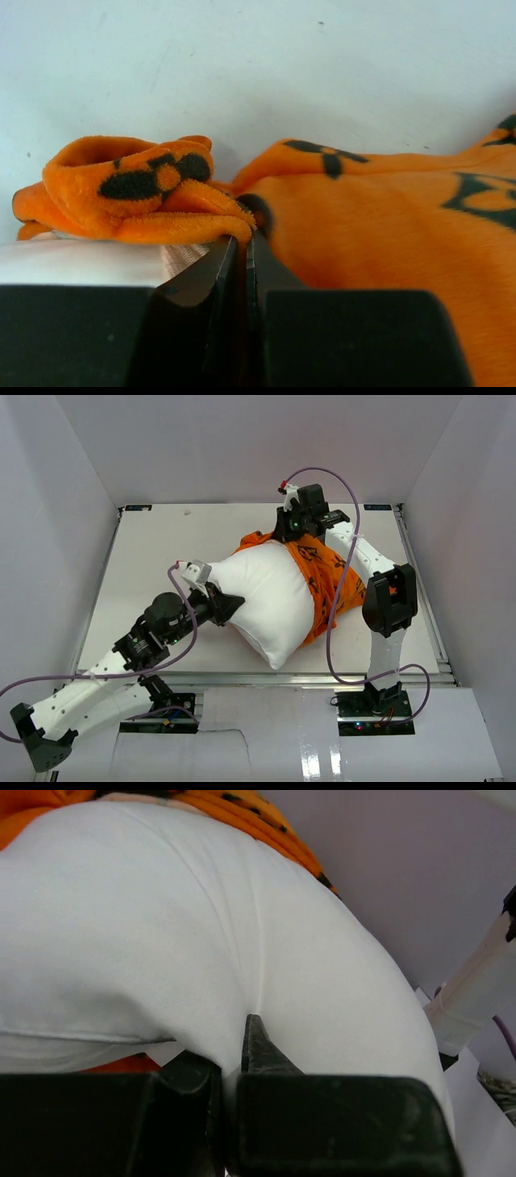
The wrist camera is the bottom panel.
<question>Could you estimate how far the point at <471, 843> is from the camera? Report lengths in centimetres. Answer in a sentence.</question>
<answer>In camera coordinates, the point at <471, 843> has a depth of 57.3 centimetres.</answer>
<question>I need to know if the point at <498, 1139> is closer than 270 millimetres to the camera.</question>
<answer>No</answer>
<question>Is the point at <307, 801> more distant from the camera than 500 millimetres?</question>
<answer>Yes</answer>
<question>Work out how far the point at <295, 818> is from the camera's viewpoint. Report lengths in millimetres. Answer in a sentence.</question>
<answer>In camera coordinates, the point at <295, 818> has a depth of 762 millimetres.</answer>
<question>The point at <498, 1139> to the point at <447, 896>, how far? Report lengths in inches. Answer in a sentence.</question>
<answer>The Euclidean distance from the point at <498, 1139> to the point at <447, 896> measures 19.9 inches.</answer>
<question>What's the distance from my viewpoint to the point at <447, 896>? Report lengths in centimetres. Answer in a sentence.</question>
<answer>The point at <447, 896> lies at roughly 62.8 centimetres from the camera.</answer>
